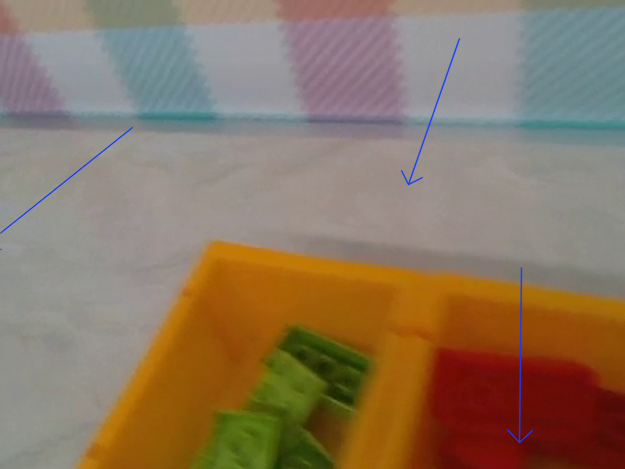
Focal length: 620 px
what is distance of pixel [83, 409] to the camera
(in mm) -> about 371 millimetres
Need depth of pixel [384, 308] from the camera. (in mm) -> about 302 millimetres
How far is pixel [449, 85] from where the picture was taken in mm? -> about 481 millimetres
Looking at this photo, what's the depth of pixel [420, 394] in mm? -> about 251 millimetres
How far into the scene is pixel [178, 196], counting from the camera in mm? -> about 491 millimetres
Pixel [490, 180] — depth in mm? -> about 432 millimetres
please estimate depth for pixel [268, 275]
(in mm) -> about 320 millimetres
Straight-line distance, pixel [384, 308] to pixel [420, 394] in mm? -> about 59 millimetres
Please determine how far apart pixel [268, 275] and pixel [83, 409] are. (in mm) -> about 156 millimetres
